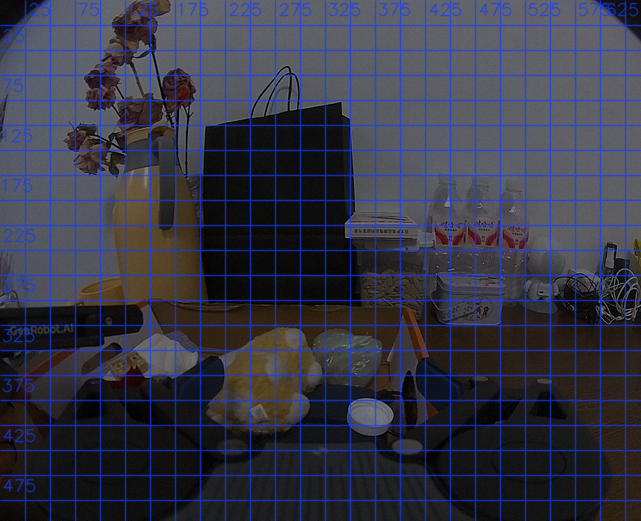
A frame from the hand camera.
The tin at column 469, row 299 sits 40 cm from the camera.
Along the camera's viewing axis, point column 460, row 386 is 9 cm out.
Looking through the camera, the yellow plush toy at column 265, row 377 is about 17 cm away.
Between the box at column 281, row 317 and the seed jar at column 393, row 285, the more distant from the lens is the seed jar.
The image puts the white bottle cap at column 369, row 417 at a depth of 18 cm.
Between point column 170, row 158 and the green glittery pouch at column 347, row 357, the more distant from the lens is point column 170, row 158.
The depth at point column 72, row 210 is 71 cm.
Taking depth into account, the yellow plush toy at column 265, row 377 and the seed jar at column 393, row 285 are 30 cm apart.
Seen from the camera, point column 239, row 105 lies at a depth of 51 cm.
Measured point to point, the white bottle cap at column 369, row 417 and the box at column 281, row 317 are 18 cm apart.
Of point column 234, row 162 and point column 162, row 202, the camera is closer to point column 162, row 202.
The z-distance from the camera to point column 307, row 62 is 46 cm.
